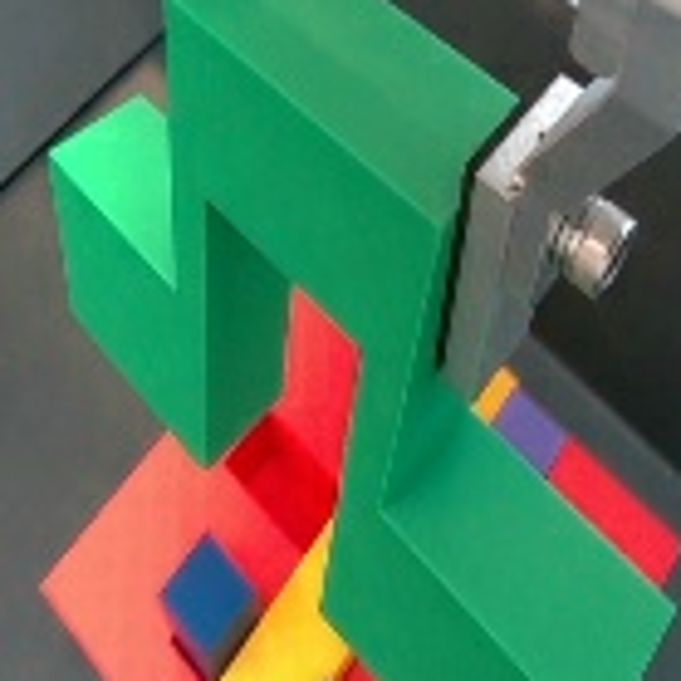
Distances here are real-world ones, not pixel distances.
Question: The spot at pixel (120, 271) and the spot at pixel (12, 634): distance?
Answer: ~28.9 centimeters

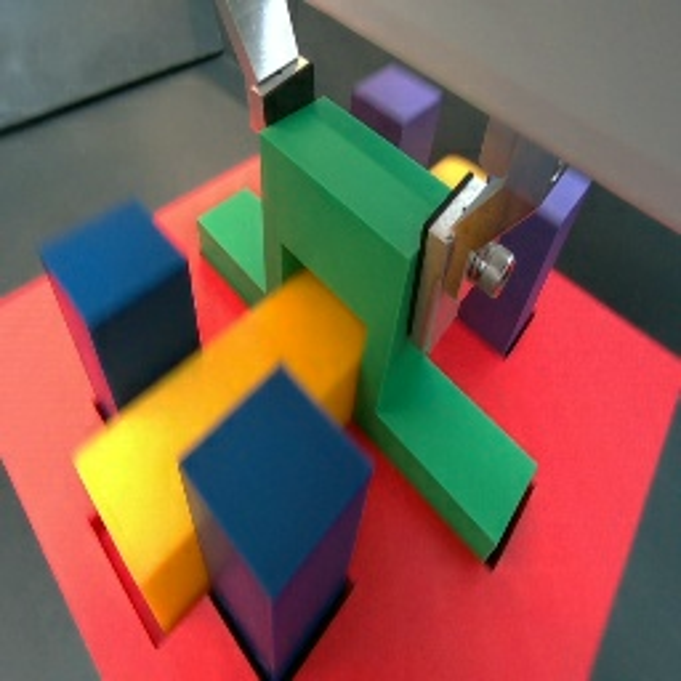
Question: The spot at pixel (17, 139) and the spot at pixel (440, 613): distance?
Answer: ~39.5 centimeters

